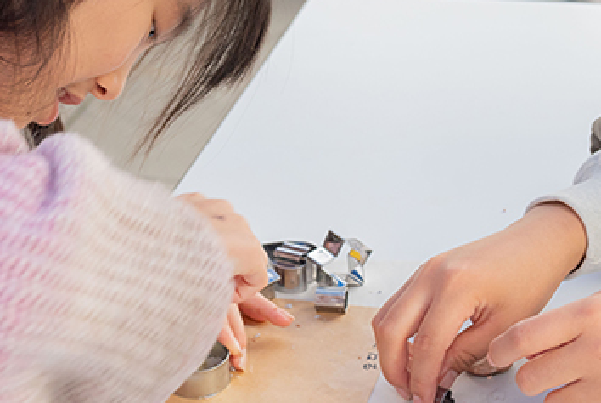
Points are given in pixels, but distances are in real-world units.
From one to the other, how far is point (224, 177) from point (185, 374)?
455mm

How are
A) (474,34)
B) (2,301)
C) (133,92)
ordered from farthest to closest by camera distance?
(133,92) > (474,34) > (2,301)

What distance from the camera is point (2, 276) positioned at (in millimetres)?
478

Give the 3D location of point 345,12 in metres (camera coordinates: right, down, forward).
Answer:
(0.06, -0.25, 1.37)

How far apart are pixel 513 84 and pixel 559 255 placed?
41 cm

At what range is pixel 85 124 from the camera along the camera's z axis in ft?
8.70

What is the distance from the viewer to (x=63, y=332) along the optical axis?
1.61 ft

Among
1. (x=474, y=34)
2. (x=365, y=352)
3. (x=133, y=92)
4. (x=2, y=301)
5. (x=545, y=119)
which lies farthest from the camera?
(x=133, y=92)

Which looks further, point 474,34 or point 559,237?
point 474,34

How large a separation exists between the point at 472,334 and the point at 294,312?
0.53ft

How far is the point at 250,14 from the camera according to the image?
2.99 feet

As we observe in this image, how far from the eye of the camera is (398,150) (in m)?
1.04

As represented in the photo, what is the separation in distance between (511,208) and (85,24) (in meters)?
0.40

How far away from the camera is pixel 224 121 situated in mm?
1110

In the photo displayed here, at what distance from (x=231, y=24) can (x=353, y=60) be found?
34cm

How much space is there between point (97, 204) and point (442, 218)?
459mm

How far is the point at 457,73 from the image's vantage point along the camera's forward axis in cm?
118

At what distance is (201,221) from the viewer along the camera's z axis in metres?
0.56

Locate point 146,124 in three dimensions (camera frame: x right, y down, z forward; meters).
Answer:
(-0.33, -0.16, 2.18)

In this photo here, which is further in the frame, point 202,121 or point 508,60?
point 202,121

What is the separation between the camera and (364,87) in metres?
1.17

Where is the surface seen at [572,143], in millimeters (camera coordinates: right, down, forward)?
(272, -58, 1002)

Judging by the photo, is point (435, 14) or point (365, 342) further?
point (435, 14)
